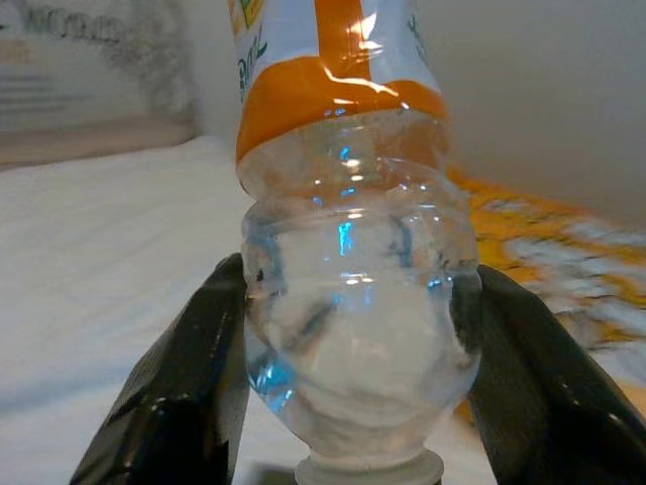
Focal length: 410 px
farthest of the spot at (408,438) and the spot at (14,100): The spot at (14,100)
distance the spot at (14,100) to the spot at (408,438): 103.5 cm
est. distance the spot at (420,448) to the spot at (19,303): 45.2 cm
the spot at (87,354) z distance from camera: 35.1 cm
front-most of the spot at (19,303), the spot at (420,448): The spot at (420,448)
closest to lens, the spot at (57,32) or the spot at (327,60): The spot at (327,60)
